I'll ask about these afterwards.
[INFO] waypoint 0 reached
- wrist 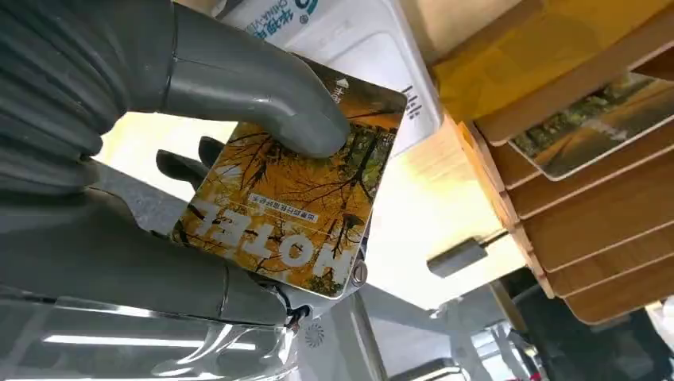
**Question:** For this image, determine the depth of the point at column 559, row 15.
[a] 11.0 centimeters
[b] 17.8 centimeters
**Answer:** [b] 17.8 centimeters

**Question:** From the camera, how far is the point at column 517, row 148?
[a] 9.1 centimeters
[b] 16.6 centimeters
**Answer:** [b] 16.6 centimeters

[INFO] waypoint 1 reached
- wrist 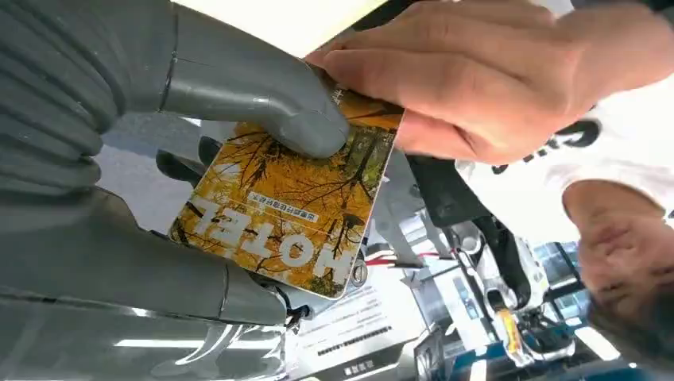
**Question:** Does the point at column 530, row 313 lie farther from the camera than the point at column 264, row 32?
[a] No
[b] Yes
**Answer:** [b] Yes

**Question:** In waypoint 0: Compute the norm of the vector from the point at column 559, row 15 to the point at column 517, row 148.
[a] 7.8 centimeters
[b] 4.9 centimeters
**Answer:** [a] 7.8 centimeters

